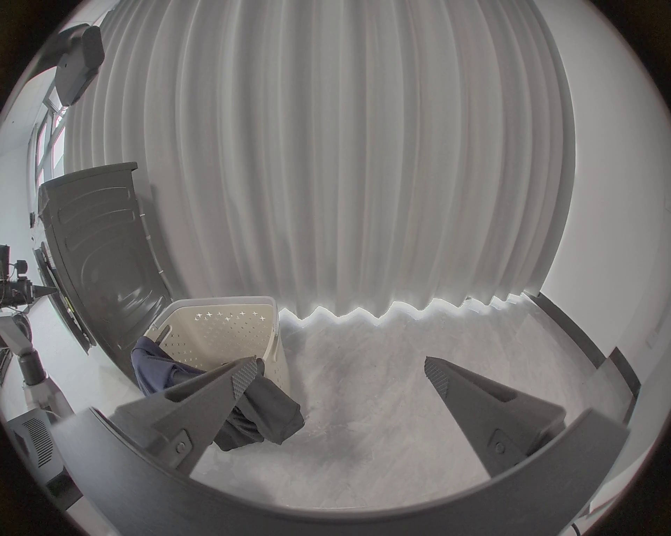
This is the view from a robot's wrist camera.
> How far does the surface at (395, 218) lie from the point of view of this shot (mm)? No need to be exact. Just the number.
660
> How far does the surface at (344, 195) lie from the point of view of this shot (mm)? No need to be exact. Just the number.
640
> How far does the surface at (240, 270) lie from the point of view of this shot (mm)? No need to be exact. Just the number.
863
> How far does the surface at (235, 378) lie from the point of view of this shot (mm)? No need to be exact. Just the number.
79
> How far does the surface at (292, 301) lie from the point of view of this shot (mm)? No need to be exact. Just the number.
868
